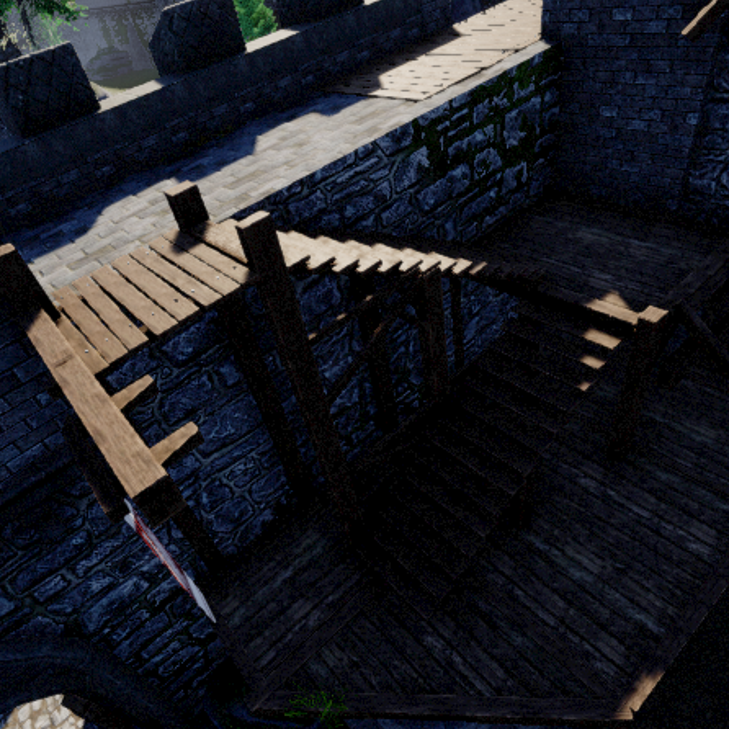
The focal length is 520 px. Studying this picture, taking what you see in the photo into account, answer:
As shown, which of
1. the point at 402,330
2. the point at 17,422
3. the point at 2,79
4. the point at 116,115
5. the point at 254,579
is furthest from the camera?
the point at 402,330

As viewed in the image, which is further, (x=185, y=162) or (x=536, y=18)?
(x=536, y=18)

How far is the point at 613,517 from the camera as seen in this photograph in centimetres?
934

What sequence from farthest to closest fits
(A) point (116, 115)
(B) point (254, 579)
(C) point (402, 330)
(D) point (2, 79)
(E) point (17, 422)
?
(C) point (402, 330) → (B) point (254, 579) → (A) point (116, 115) → (D) point (2, 79) → (E) point (17, 422)

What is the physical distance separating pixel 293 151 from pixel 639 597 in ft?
28.9

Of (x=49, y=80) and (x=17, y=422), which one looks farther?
(x=49, y=80)

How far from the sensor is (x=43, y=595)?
7.32 meters

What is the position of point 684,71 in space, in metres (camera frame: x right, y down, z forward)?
(5.06, -4.67, 9.01)

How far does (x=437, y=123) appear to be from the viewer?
346 inches

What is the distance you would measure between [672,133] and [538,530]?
285 inches

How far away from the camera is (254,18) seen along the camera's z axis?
28.9 meters

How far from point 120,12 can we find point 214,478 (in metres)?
88.7

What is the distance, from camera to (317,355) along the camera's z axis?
29.9 feet

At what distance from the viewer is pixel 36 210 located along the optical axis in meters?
8.32

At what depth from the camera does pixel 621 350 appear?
1232cm

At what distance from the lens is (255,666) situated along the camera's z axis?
8223mm

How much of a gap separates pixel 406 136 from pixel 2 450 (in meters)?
7.16

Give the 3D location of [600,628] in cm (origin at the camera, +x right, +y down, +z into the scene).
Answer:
(352, 399, 803)

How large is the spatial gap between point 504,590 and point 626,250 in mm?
6271

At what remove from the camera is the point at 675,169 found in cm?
989

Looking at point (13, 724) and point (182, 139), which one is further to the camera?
point (13, 724)

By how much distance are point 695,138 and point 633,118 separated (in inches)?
42.4

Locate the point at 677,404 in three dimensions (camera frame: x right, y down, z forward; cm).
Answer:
(620, 84, 1098)
